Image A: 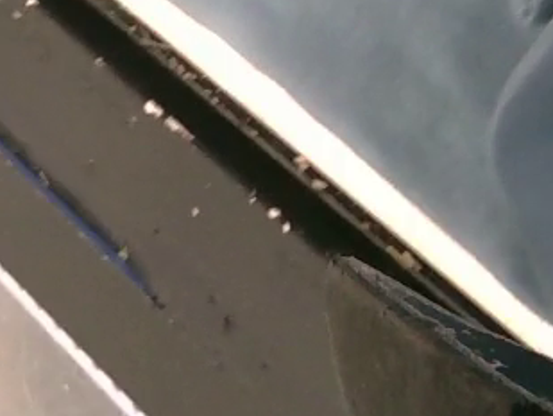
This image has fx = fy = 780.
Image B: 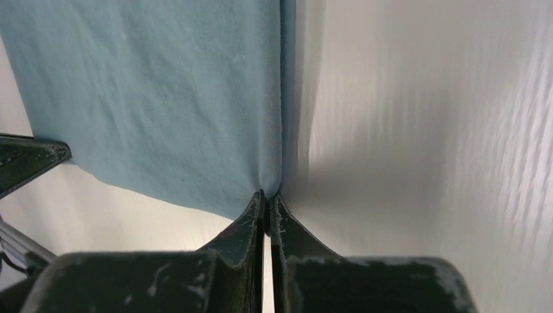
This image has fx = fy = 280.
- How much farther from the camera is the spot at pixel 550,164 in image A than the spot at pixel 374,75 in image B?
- 5.5 centimetres
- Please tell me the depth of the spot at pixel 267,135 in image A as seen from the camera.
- approx. 21.1 centimetres
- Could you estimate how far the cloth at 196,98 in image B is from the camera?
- approx. 15.9 centimetres
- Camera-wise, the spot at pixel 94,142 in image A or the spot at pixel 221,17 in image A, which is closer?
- the spot at pixel 221,17 in image A
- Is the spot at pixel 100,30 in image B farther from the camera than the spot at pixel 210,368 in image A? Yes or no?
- no
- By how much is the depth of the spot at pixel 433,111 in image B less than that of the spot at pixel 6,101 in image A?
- 15.6 centimetres
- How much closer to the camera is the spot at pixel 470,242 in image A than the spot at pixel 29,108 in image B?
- 9.6 centimetres
